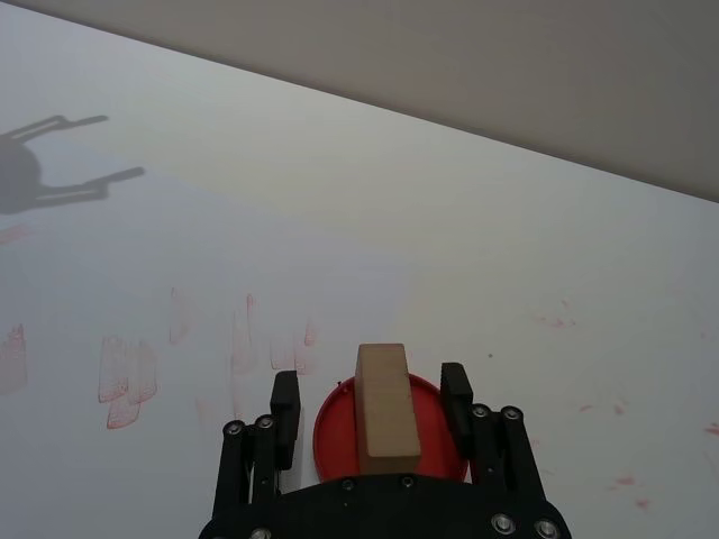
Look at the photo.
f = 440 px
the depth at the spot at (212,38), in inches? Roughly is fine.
17
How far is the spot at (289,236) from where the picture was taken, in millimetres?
272
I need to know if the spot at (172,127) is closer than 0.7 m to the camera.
Yes
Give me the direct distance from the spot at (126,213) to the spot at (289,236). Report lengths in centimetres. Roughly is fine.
10
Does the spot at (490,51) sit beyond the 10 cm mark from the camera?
Yes
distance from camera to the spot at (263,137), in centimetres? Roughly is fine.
34
